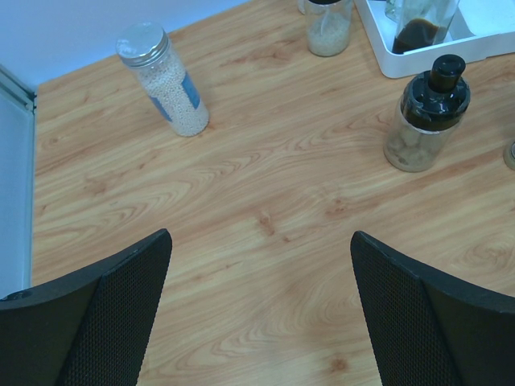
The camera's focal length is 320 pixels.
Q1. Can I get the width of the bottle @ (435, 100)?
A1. 0.060 m

